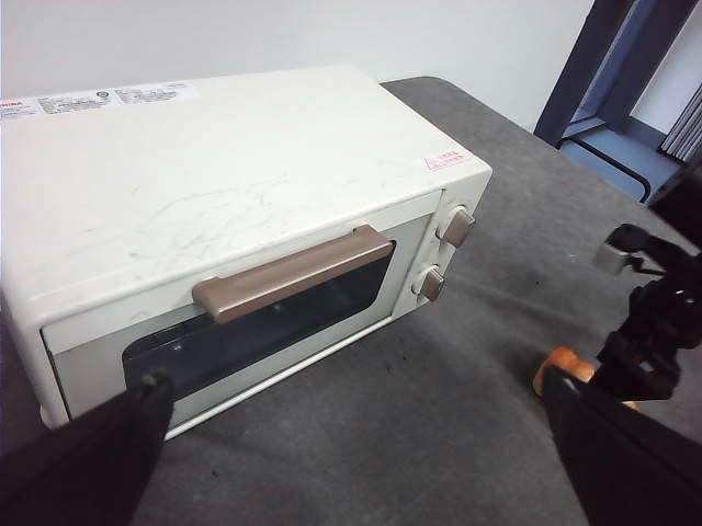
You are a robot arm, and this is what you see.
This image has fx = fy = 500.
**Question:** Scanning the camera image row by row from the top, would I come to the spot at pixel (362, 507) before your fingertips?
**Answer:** No.

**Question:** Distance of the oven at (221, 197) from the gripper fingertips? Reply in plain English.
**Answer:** The gap between the jaw tips and the oven at (221, 197) is about 23.2 cm.

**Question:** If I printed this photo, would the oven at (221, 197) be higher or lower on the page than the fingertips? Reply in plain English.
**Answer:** In the photo, the oven at (221, 197) appears higher than the fingertips.

